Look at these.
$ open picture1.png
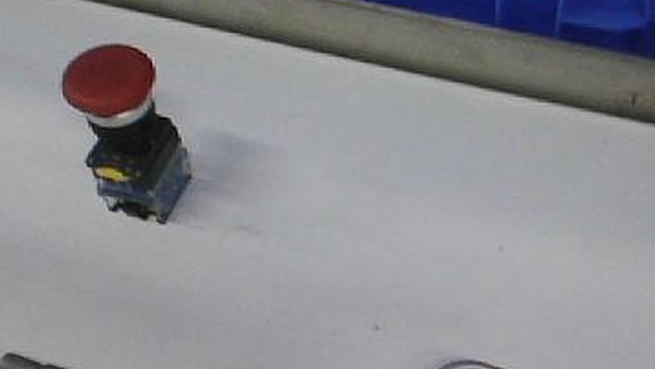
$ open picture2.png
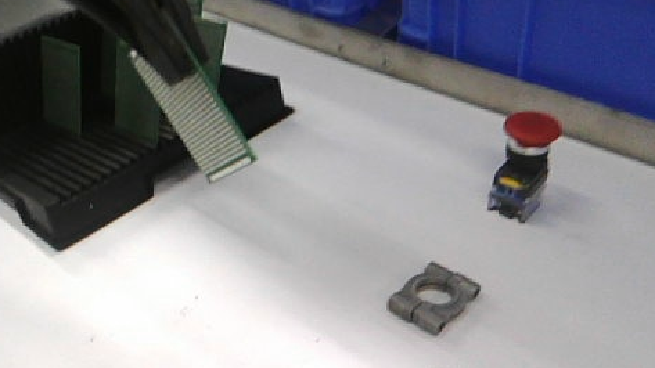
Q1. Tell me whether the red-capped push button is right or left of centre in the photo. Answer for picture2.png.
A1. Right

